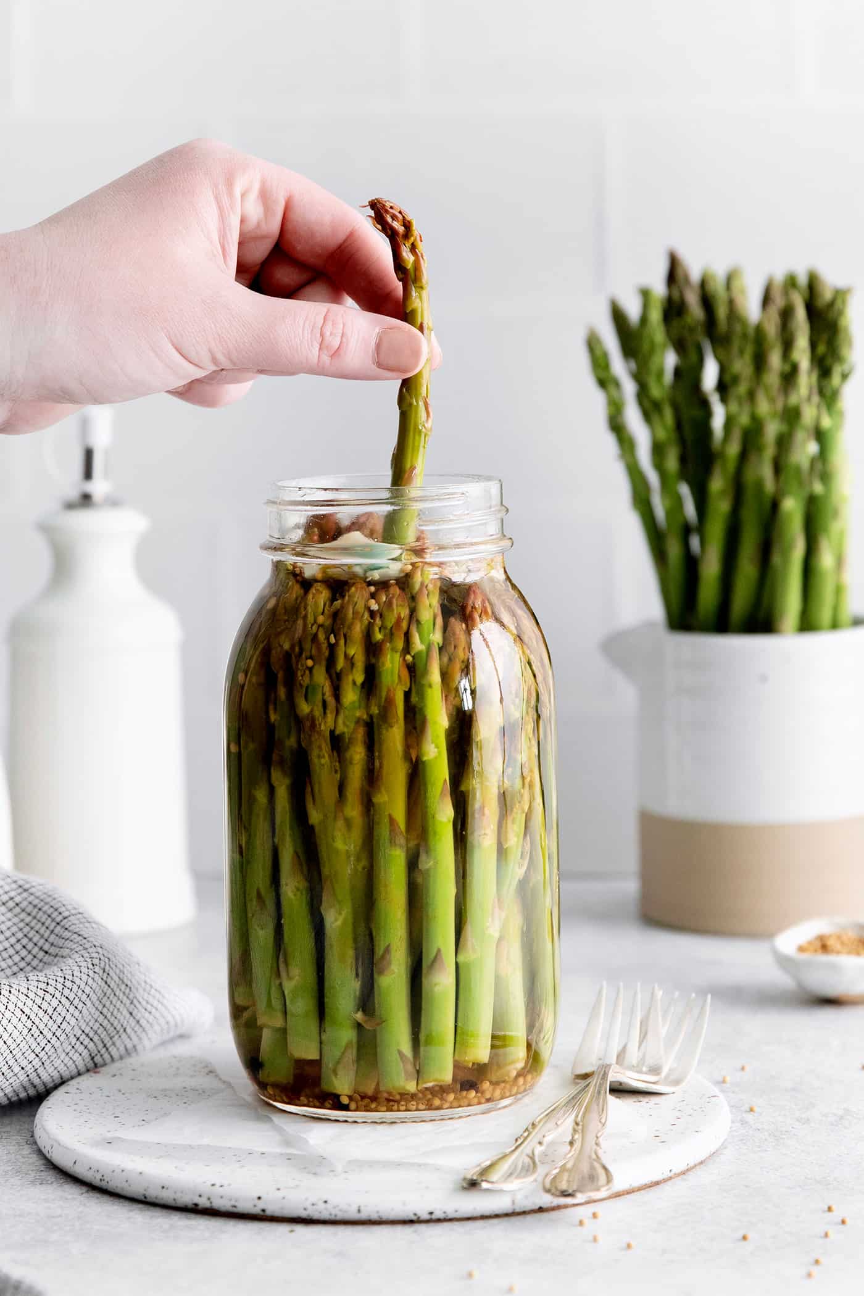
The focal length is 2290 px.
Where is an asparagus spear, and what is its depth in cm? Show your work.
Location: (433, 837)
Edges: (425, 569), (440, 1082)
Apparent size = sqrt((440 - 425)^2 + (1082 - 569)^2) = 513 px
True size: about 13.4 cm
Depth = focal length * true size / apparent size = 2290 * 13.4 / 513 = 59.8 cm
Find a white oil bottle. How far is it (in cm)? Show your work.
Location: (99, 718)
Edges: (83, 415), (114, 928)
Apparent size = sqrt((114 - 83)^2 + (928 - 415)^2) = 514 px
True size: about 19.8 cm
Depth = focal length * true size / apparent size = 2290 * 19.8 / 514 = 88.2 cm
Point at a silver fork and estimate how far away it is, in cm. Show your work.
Location: (587, 1100)
Edges: (509, 1188), (693, 996)
Apparent size = sqrt((693 - 509)^2 + (1188 - 996)^2) = 266 px
True size: about 7.4 cm
Depth = focal length * true size / apparent size = 2290 * 7.4 / 266 = 63.7 cm
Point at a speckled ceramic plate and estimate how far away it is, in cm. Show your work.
Location: (331, 1163)
Edges: (35, 1132), (709, 1152)
Apparent size = sqrt((709 - 35)^2 + (1152 - 1132)^2) = 674 px
True size: about 17.7 cm
Depth = focal length * true size / apparent size = 2290 * 17.7 / 674 = 60.1 cm
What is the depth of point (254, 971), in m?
0.62
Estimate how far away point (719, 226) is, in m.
0.99
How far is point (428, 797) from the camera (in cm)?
59.5
